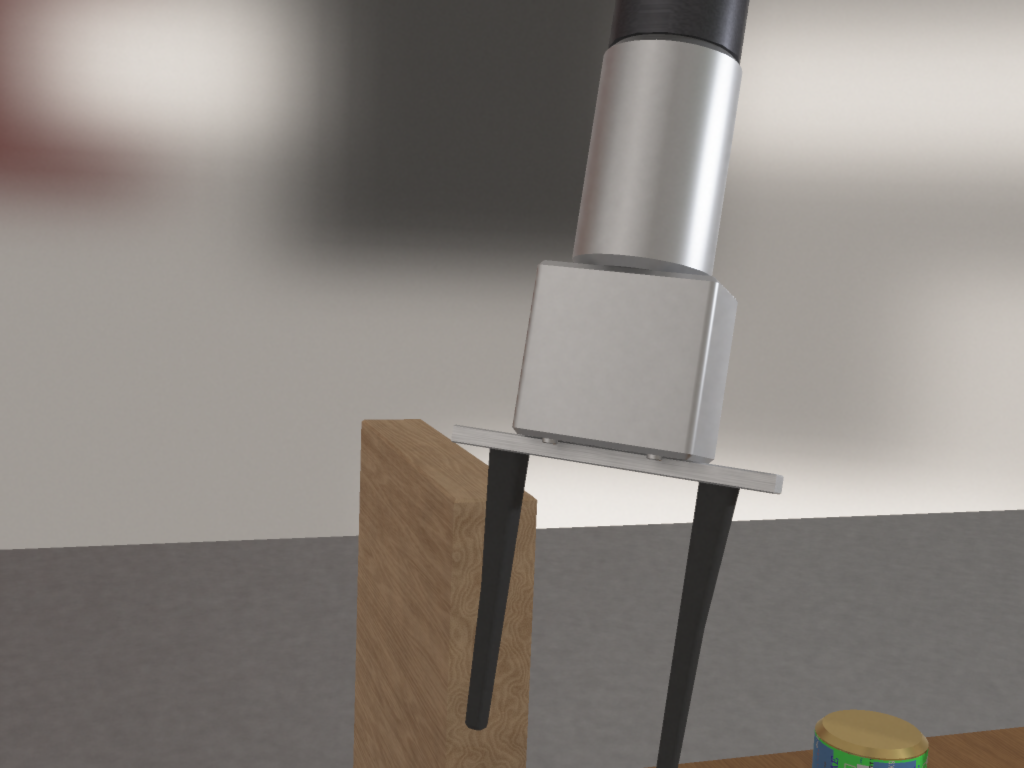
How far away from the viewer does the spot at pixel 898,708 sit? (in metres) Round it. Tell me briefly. 3.3 meters from the camera.
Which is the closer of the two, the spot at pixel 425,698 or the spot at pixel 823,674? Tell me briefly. Should be the spot at pixel 425,698.
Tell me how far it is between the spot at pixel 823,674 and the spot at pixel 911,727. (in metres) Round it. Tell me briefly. roughly 3.0 meters
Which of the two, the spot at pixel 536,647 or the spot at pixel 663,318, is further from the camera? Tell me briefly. The spot at pixel 536,647, by depth.
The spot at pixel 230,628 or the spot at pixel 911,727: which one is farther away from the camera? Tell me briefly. The spot at pixel 230,628, by depth.
